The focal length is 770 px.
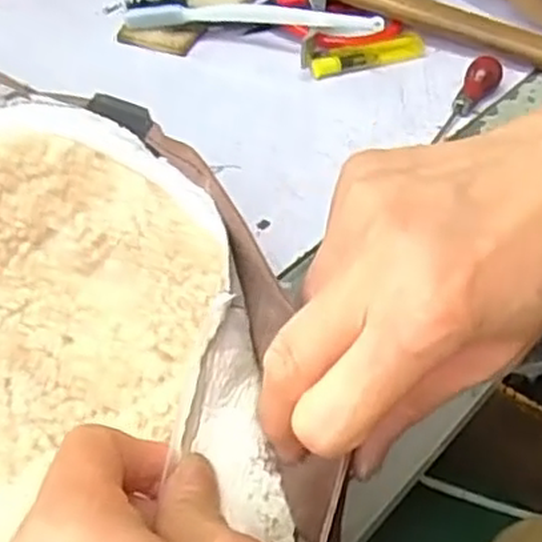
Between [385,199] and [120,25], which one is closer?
[385,199]

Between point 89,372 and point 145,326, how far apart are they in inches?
1.05

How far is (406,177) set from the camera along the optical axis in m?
0.223

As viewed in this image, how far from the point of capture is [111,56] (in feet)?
1.629

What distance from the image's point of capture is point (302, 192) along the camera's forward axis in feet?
1.382

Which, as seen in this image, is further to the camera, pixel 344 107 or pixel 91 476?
pixel 344 107

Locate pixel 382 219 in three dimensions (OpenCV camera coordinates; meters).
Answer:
(0.031, -0.015, 0.213)

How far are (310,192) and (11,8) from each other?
0.852ft

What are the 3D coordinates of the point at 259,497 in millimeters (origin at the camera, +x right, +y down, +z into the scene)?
(-3, 72, 262)

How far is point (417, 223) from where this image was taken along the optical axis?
21.0 centimetres

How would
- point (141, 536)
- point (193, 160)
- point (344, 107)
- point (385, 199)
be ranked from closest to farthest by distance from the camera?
point (141, 536) < point (385, 199) < point (193, 160) < point (344, 107)

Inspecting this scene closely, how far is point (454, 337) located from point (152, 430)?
139mm

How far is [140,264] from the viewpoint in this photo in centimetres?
30.3

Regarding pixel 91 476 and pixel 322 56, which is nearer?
pixel 91 476

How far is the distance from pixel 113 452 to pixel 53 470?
0.020 m

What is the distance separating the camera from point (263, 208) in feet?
1.358

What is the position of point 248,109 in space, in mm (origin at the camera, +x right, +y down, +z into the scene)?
(-13, -98, 466)

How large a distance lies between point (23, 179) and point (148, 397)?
102 mm

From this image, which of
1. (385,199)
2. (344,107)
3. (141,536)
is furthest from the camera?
(344,107)

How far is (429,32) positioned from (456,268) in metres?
0.338

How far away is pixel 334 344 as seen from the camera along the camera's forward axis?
0.217 meters

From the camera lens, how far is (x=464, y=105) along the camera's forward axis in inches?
17.93

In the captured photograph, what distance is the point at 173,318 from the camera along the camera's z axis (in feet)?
0.972
